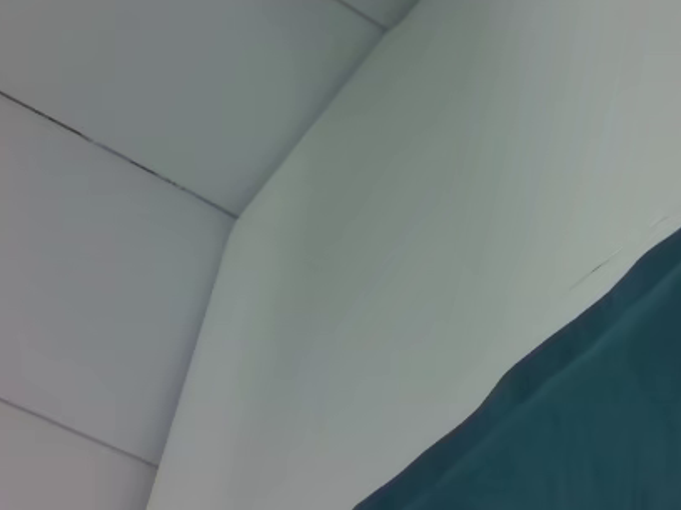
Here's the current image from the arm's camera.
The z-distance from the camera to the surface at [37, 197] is 125.2 centimeters.
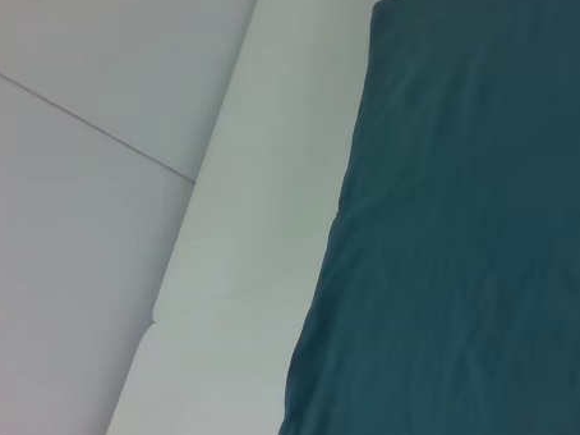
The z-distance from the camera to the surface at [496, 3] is 58.6 centimeters.
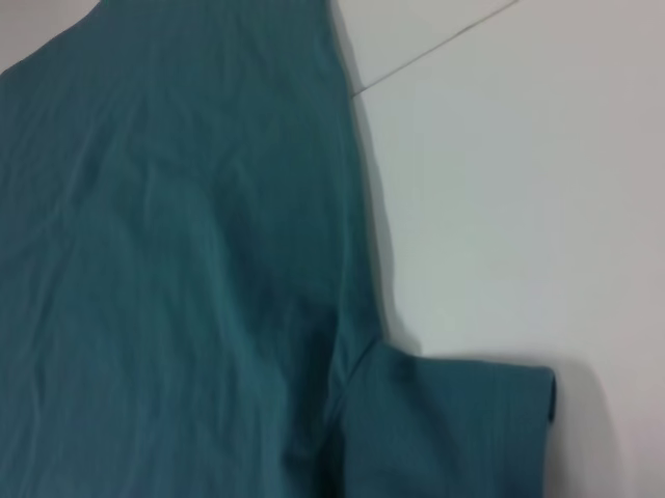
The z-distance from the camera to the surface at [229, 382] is 31.2 centimeters.
